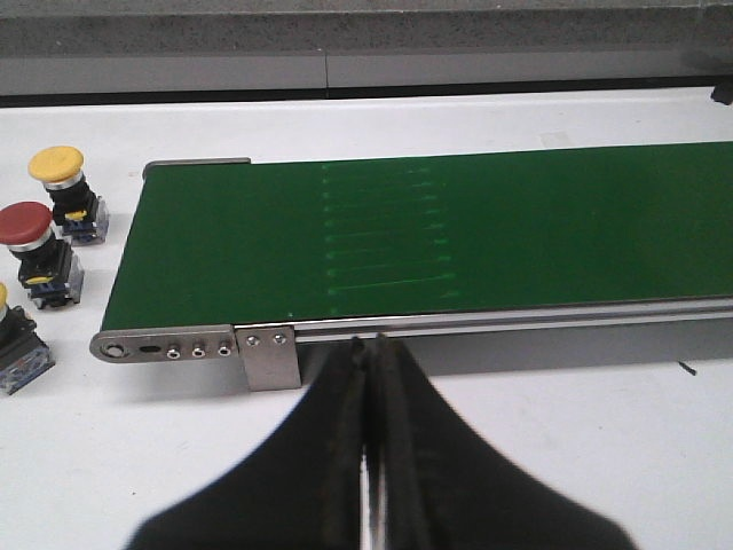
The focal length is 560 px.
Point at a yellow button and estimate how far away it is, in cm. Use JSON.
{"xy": [52, 165], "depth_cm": 41.2}
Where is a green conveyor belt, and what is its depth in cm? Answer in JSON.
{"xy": [243, 243], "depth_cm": 36.7}
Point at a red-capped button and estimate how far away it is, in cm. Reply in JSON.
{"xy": [24, 220], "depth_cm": 37.1}
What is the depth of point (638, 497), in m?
0.327
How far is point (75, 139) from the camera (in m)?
0.553
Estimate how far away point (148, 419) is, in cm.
35.7
